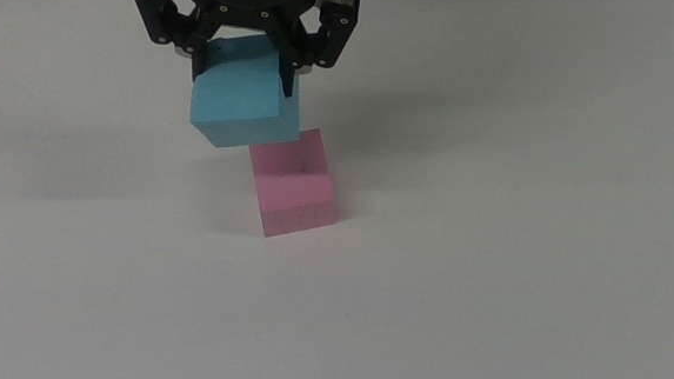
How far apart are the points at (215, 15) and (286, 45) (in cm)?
5.0
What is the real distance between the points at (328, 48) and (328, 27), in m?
0.020
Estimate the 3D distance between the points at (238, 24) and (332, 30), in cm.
6.0
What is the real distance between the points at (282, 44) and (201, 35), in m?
0.052
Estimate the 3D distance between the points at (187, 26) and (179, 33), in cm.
0.8
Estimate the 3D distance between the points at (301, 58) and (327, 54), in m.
0.019
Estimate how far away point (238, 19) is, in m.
0.654
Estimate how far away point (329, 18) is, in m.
0.651
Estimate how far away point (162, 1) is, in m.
0.657
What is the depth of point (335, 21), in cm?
64.6
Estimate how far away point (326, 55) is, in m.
0.676
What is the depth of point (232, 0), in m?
0.598
